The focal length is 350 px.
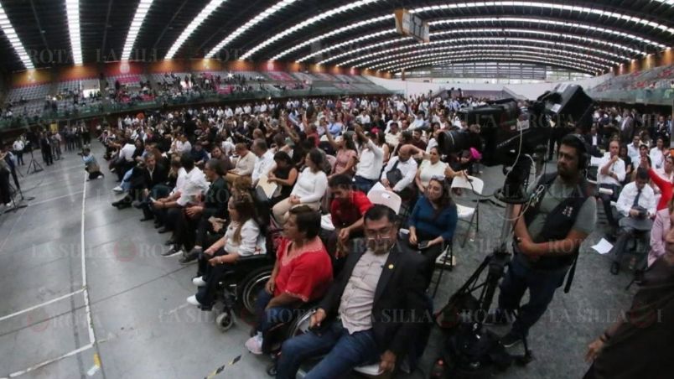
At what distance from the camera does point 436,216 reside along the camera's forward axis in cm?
317

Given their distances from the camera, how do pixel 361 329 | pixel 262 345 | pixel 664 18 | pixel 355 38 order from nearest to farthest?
pixel 361 329
pixel 262 345
pixel 664 18
pixel 355 38

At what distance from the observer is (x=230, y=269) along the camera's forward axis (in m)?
3.07

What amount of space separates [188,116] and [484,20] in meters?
19.3

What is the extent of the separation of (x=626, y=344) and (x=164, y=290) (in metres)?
3.85

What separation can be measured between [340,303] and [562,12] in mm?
22692

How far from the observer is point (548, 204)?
84.4 inches

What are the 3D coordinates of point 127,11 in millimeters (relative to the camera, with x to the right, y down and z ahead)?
(-9611, -8186, 16078)

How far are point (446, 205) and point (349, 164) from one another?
1954mm

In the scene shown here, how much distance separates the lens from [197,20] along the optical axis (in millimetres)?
19203

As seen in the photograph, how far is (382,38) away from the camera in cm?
2773

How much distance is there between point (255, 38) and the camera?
24703 millimetres

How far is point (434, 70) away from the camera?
48.0m

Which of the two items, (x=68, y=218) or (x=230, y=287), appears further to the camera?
(x=68, y=218)

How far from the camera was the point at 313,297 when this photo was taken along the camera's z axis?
8.21 feet

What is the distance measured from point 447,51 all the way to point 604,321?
3639 cm

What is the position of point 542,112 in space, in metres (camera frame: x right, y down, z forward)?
(1.30, -0.48, 2.21)

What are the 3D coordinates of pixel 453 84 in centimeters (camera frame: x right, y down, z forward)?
(1487, -1347, 4481)

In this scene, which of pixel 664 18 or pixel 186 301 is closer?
pixel 186 301

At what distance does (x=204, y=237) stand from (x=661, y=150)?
24.9 ft

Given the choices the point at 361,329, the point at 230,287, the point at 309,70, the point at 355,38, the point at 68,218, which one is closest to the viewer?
the point at 361,329

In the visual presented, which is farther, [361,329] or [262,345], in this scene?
[262,345]

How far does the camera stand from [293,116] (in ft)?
37.9
